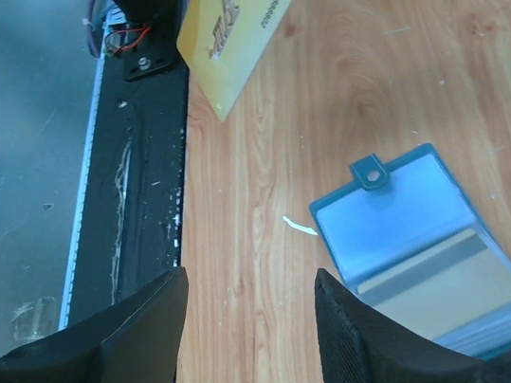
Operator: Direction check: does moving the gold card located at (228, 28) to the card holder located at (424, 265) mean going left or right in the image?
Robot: right
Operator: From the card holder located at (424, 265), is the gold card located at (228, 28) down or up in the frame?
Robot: up
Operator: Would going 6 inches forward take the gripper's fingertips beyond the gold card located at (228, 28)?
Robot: yes
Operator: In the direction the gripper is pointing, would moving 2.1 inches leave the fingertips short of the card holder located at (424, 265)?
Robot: yes
